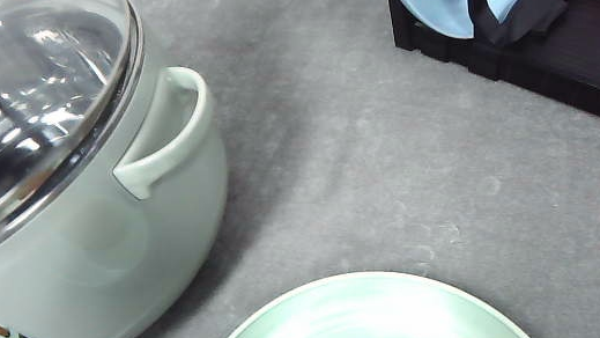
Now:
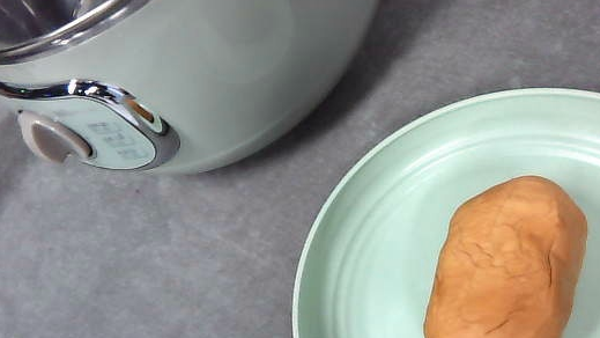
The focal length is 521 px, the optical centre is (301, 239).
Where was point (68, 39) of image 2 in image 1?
out of view
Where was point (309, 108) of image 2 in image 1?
[170, 301]
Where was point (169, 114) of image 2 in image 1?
[27, 328]
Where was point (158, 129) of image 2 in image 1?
out of view
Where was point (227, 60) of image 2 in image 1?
[84, 276]
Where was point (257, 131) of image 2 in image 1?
[120, 330]
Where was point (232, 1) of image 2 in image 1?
[87, 229]
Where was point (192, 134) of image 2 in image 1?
out of view
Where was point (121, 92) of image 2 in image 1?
out of view
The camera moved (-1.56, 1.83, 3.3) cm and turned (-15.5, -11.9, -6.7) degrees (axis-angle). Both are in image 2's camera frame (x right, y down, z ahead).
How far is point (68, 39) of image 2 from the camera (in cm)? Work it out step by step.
Same point in image 1: out of view, so can't triangulate
Depth by eye ≈ 22.1 cm
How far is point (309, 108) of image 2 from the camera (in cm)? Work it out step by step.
Same point in image 1: (170, 301)
Lens distortion: small
Corrected for the turn = (170, 301) rotated by (15.5, 11.9, 6.7) degrees = (283, 150)
Shift in y = 150 - 108 = 42 px
Pixels from centre = 150 - 239 = -89 px
Depth = (focal length * move down - pixels from centre * move ahead) / shift = (521 * 1.83 - (-89) * 3.3) / 42 = (953.43 - (-293.7)) / 42 = 1247.13 / 42 = 29.7 cm
